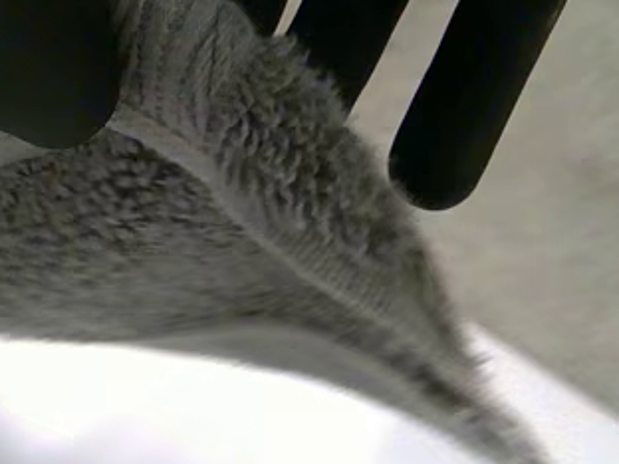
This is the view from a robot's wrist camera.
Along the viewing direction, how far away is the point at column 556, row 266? From where the picture was taken, the point at column 556, row 266 is about 67 centimeters away.
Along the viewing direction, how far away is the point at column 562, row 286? From where the picture was taken, the point at column 562, row 286 is about 68 centimeters away.
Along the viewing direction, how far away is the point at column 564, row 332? From where the picture was taken, the point at column 564, row 332 is about 68 centimeters away.
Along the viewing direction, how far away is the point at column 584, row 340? From where the picture was taken, the point at column 584, row 340 is about 68 centimeters away.
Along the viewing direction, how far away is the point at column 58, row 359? From where the picture was taken, the point at column 58, row 359 is about 33 centimeters away.
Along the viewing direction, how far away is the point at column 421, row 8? From where the picture was taken, the point at column 421, row 8 is about 67 centimeters away.
